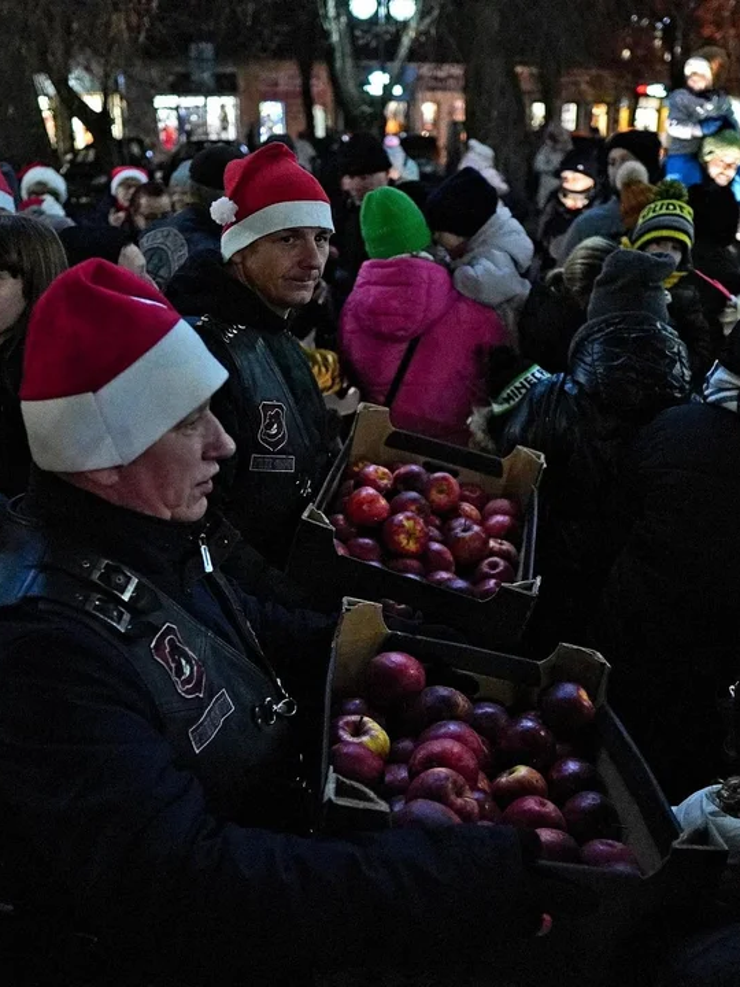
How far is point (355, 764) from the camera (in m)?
2.19
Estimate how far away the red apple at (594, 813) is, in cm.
214.3
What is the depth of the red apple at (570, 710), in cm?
239.3
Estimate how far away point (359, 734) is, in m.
2.32
